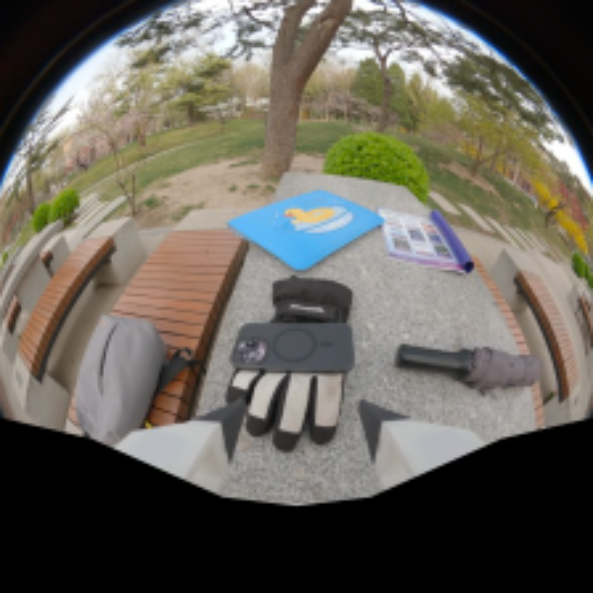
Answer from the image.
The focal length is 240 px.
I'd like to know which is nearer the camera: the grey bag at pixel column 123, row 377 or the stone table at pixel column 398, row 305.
The stone table.
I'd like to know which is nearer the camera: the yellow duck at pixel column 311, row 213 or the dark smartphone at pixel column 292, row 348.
The dark smartphone.
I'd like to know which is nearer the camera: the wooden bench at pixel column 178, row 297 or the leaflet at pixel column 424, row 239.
The leaflet.
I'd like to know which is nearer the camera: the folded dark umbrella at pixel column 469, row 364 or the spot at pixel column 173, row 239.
The folded dark umbrella at pixel column 469, row 364.
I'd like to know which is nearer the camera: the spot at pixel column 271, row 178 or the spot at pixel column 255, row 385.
The spot at pixel column 255, row 385.
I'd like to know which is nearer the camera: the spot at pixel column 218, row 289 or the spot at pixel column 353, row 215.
The spot at pixel column 353, row 215.
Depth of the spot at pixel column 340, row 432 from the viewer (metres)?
0.230 meters.
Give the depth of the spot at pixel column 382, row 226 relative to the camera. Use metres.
0.580 meters.
